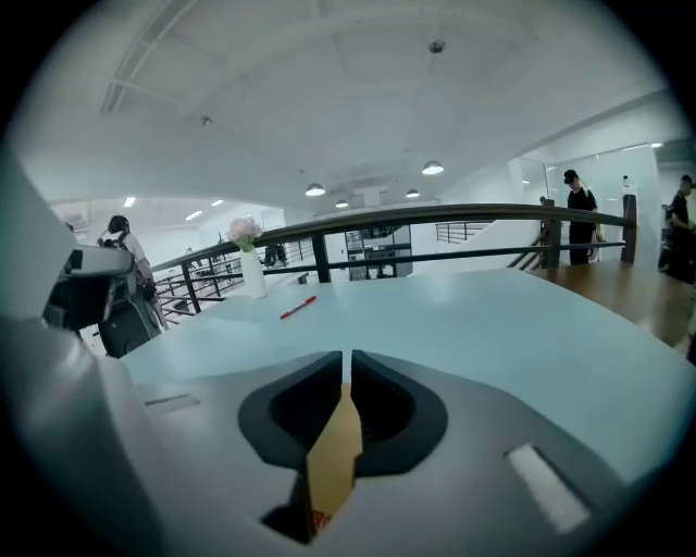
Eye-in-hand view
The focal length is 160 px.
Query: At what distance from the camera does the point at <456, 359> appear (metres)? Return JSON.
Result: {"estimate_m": 0.213}
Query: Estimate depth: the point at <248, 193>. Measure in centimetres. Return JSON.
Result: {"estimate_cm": 380.6}
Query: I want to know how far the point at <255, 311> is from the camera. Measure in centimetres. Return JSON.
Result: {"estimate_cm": 49.4}
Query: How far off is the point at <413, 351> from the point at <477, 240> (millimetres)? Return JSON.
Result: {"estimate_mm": 2636}
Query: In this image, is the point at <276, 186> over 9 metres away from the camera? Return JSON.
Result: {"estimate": false}
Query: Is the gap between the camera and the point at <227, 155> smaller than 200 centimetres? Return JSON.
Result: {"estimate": false}
